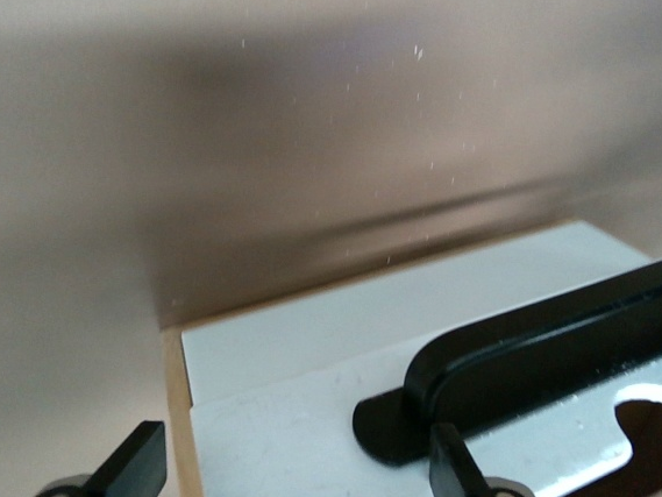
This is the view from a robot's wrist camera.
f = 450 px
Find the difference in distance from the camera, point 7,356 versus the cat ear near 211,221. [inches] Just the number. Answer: no cat ear in view
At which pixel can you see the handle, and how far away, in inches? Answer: 534,350, 7.9 in
